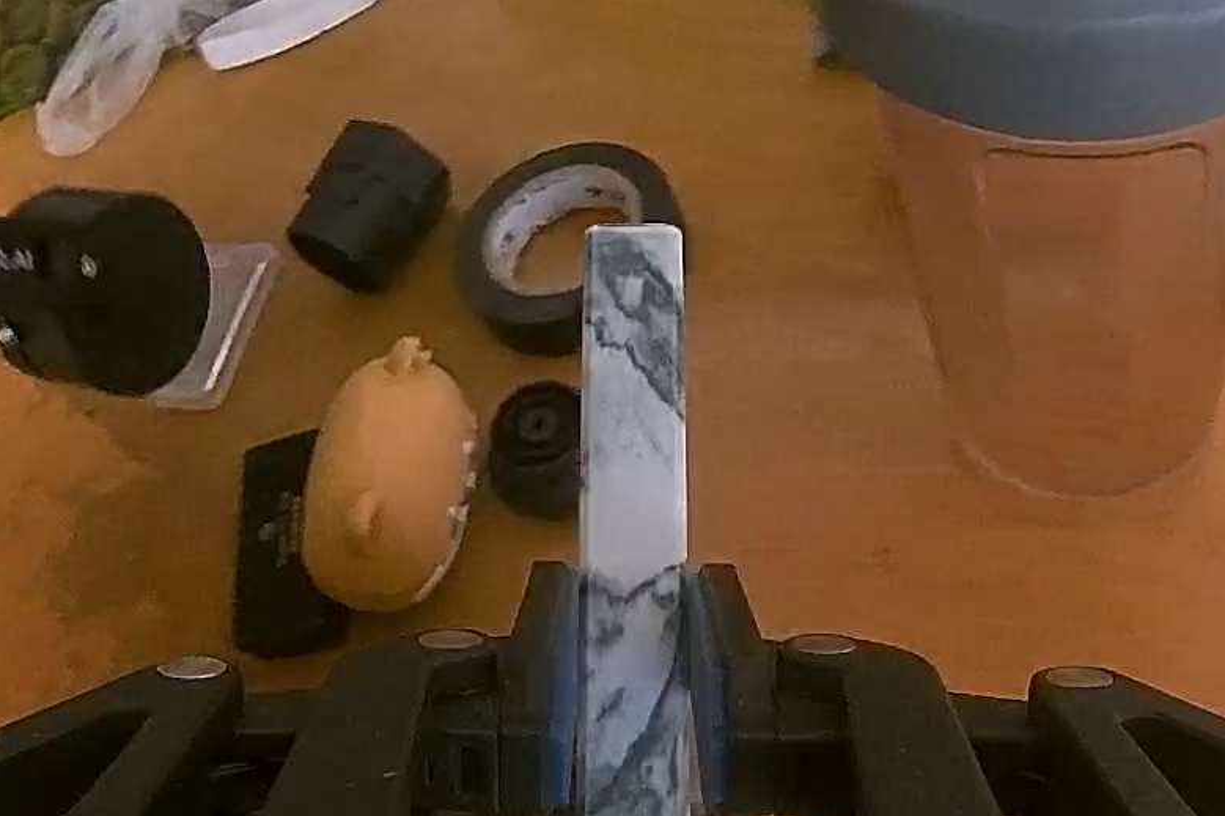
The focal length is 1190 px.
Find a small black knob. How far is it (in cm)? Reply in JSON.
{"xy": [535, 445], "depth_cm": 31.9}
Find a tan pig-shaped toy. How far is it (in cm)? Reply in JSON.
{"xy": [398, 492], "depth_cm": 29.2}
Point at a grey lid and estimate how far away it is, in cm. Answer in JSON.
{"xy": [1066, 99], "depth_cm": 15.4}
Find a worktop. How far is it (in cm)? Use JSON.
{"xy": [760, 99], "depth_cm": 40.1}
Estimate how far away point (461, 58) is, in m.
0.465
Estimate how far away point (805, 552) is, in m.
0.299
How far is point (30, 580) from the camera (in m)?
0.374
